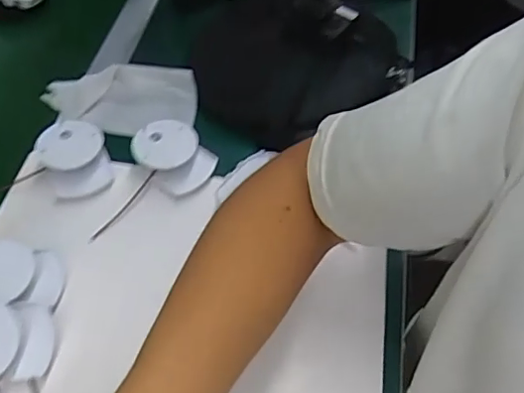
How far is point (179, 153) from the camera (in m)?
0.55
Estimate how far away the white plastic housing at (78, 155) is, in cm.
55.4
